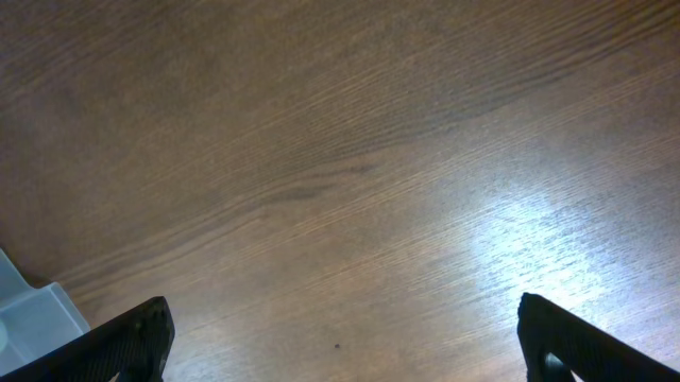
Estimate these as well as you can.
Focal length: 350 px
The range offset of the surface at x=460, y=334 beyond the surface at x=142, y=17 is 0.06m.
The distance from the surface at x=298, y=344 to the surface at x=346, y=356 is 0.05m.
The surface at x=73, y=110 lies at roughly 0.28m from the camera.
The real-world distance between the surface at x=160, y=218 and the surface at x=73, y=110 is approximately 0.11m.
